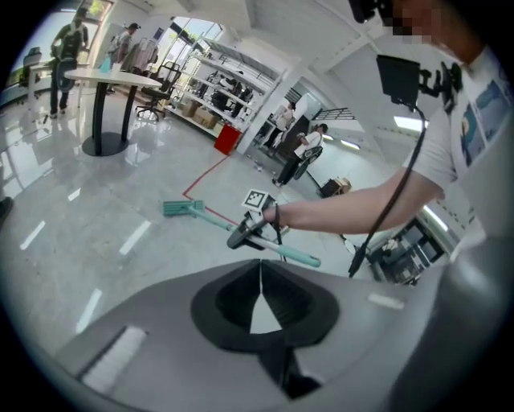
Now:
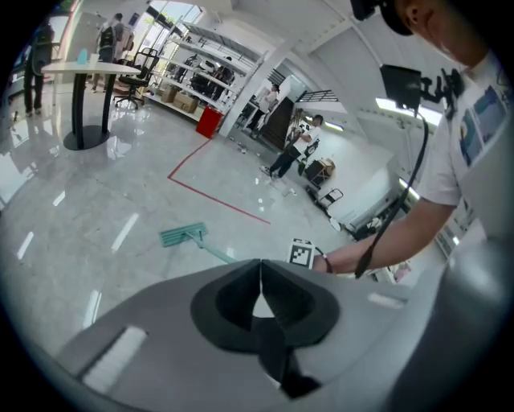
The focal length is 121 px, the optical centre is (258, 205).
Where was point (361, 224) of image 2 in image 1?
[377, 246]
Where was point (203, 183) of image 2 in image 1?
[218, 201]
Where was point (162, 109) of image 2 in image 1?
[182, 123]
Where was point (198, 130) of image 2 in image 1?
[216, 146]
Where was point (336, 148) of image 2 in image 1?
[352, 167]
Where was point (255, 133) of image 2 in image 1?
[272, 151]
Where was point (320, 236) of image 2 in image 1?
[334, 261]
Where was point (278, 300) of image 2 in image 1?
on the gripper
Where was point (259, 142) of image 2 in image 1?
[276, 160]
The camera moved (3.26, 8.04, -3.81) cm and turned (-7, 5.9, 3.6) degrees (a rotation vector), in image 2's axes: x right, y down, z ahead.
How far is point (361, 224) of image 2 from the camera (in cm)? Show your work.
Match in image 1: (377, 246)
Lens distortion: too large to triangulate
Estimated depth ≈ 357.0 cm
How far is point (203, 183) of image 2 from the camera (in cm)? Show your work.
Match in image 1: (218, 201)
Lens distortion: small
With the camera's turn undone = (218, 201) rotated by (7, -5.9, -3.6) degrees = (202, 189)
Shift in y = 189 − 183 = 6 px, too small to triangulate
Estimated depth ≈ 118.5 cm
